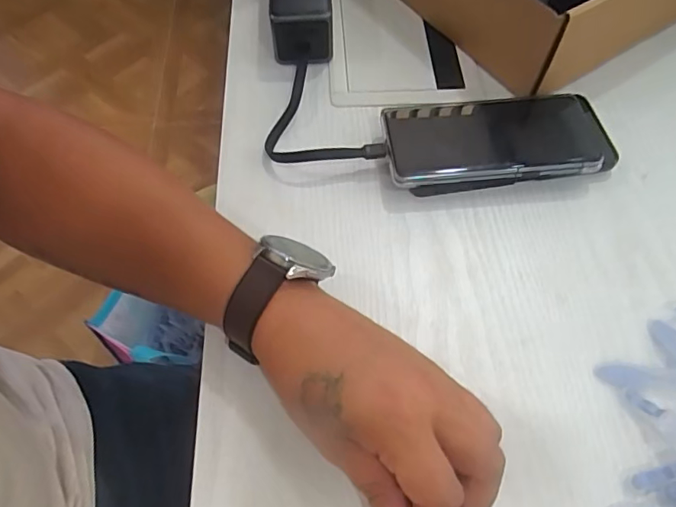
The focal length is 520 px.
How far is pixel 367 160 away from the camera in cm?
40.3

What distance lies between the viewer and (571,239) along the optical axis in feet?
1.23

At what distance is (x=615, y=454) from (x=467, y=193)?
0.20m

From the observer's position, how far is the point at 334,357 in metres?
0.27

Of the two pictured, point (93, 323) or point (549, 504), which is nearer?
point (549, 504)

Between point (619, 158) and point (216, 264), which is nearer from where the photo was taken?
point (216, 264)

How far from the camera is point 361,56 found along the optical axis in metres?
0.49

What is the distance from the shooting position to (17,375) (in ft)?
1.37

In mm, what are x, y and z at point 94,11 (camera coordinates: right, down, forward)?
(-698, -695, 1486)

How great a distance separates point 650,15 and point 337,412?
1.417 ft

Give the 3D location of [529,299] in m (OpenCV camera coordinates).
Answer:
(0.128, 0.031, 0.350)

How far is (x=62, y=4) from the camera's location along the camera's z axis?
59.74 inches

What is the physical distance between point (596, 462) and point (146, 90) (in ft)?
4.58

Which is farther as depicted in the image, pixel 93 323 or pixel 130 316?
pixel 130 316

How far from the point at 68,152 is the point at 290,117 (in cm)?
18.0

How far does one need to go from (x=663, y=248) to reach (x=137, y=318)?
30.77 inches

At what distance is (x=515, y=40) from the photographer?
1.400 ft

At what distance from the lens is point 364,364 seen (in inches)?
10.41

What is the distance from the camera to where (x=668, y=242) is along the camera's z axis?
1.240 feet

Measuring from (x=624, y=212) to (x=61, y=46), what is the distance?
157.5 centimetres

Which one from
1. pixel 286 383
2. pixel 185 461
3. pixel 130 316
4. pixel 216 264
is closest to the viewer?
pixel 286 383

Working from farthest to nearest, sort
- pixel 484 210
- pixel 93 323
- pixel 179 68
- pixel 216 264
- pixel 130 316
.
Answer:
pixel 179 68 → pixel 130 316 → pixel 93 323 → pixel 484 210 → pixel 216 264

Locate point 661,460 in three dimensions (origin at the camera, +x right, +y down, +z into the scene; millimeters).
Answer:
(186, 119, 299)
